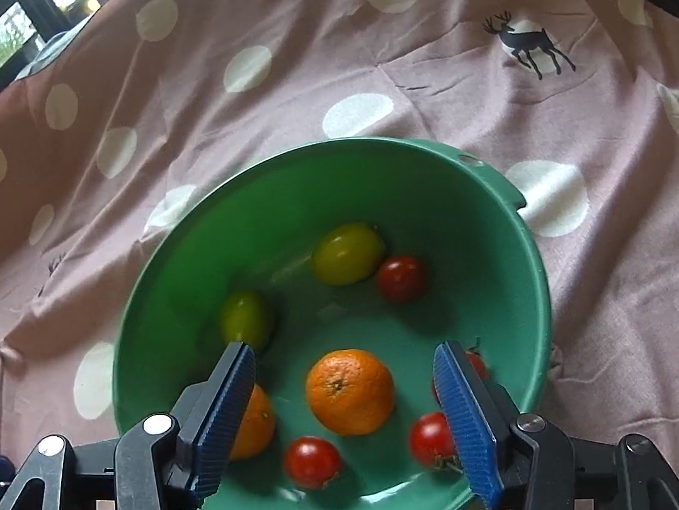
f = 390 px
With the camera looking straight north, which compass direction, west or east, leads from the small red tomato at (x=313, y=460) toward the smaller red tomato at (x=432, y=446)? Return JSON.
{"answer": "east"}

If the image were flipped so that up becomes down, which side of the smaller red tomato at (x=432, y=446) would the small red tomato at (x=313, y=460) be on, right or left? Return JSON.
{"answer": "left"}

